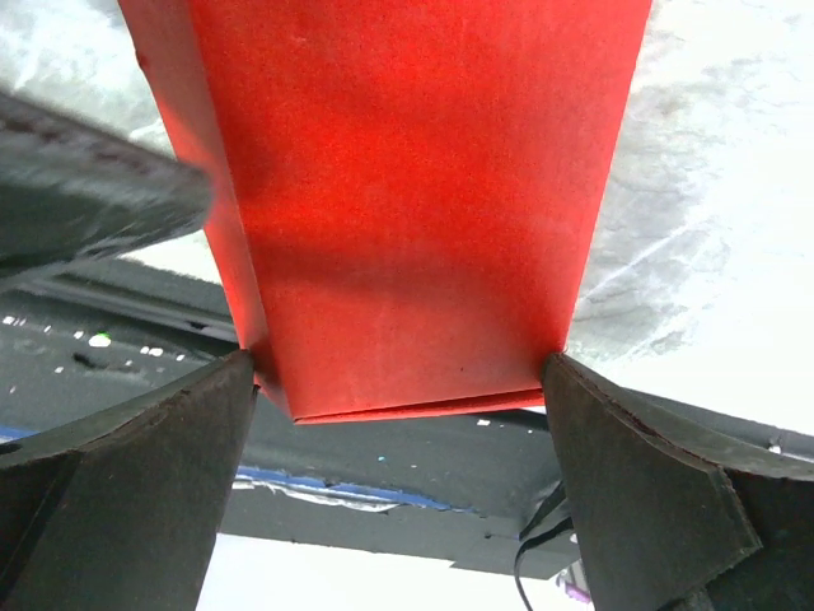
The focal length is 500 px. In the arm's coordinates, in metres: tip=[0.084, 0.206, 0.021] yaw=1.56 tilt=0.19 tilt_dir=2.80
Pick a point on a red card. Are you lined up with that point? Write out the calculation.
Red card: pixel (405, 153)
Where the gripper would land: (398, 364)
Offset right in the image ~ 0.004 m
Offset up in the image ~ 0.067 m
Image right, in the arm's axes = (cos(yaw), sin(yaw)) = (cos(1.56), sin(1.56)) = (0.011, 1.000)
Image up, in the arm's axes = (-sin(yaw), cos(yaw)) = (-1.000, 0.011)
Move = offset right * image right + offset up * image up = 0.004 * (0.011, 1.000) + 0.067 * (-1.000, 0.011) = (-0.067, 0.005) m
Target = tip + move = (0.084, 0.206) + (-0.067, 0.005) = (0.017, 0.211) m
Length of the move = sqrt((-0.067)**2 + 0.005**2) = 0.067 m
Lined up (within 0.02 m)? 0.067 >= 0.02, so no
